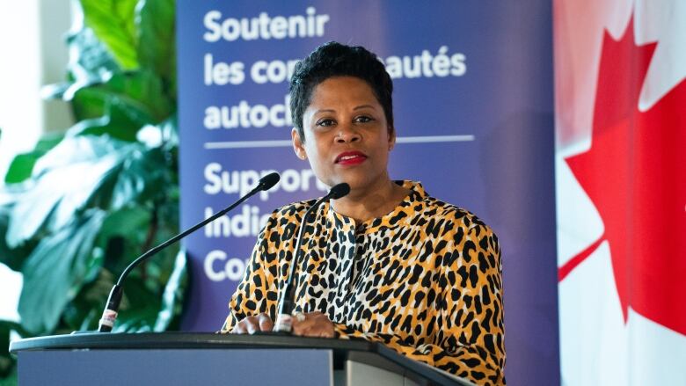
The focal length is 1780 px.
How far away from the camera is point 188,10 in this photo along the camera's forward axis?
7.43 meters

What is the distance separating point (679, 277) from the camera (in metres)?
4.79

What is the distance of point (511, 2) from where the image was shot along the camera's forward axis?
683 cm

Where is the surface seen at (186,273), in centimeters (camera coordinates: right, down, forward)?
(-64, 33, 729)

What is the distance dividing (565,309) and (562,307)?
2.3 inches

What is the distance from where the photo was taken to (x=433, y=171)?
273 inches

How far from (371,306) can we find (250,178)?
10.0 ft

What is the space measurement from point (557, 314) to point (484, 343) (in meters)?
2.81

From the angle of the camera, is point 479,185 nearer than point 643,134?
No

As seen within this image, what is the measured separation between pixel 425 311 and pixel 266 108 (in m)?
3.21

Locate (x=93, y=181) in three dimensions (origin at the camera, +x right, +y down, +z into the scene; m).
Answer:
(-1.19, -0.05, 8.52)

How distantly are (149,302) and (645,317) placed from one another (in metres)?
4.09

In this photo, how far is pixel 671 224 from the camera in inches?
192

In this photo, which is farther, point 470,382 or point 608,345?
point 608,345

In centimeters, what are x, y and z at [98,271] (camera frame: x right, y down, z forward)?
(-131, 42, 957)

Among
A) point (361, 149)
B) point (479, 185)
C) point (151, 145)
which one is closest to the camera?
point (361, 149)

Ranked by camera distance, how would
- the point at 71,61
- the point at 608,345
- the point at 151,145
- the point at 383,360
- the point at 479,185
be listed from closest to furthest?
the point at 383,360, the point at 608,345, the point at 479,185, the point at 151,145, the point at 71,61

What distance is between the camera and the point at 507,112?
681 cm

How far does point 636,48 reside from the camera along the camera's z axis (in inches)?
213

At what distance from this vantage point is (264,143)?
728 centimetres

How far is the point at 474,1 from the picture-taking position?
22.6 feet

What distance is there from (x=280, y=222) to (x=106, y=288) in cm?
482

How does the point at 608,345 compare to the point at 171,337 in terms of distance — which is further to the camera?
the point at 608,345
